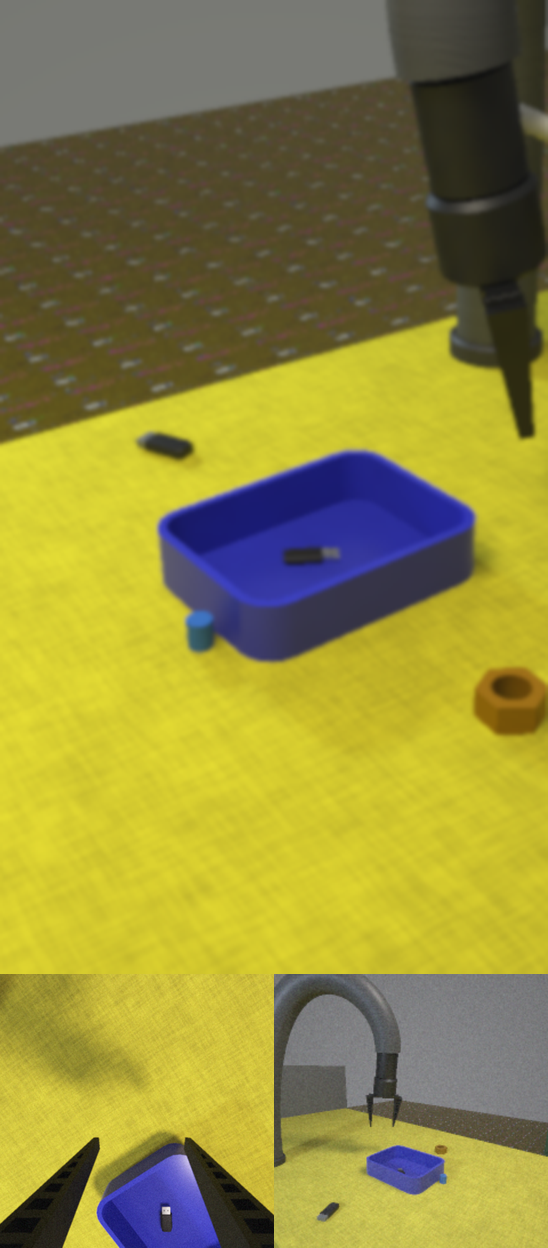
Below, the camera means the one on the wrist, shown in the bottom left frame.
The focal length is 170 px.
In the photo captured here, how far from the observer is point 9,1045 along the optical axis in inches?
9.61

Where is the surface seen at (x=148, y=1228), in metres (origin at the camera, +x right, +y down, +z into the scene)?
(0.018, 0.182, 0.260)

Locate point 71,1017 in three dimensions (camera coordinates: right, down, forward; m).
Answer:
(-0.089, -0.128, 0.231)

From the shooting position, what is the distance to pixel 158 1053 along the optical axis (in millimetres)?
226

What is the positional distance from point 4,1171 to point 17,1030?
215 millimetres

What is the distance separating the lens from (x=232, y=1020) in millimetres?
212

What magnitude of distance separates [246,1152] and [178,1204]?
12.5 cm

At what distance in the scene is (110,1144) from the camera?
0.25 meters

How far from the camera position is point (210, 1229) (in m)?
0.25

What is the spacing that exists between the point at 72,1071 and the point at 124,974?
145 millimetres

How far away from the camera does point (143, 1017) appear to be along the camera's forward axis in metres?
0.22

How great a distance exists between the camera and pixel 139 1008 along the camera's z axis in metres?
0.22

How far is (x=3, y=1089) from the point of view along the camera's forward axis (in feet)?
0.83

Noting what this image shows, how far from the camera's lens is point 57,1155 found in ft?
0.85

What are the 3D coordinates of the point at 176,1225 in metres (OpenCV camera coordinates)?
(0.061, 0.175, 0.255)

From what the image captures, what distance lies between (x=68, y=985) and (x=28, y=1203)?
261 millimetres

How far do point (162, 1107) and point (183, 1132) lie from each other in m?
0.05
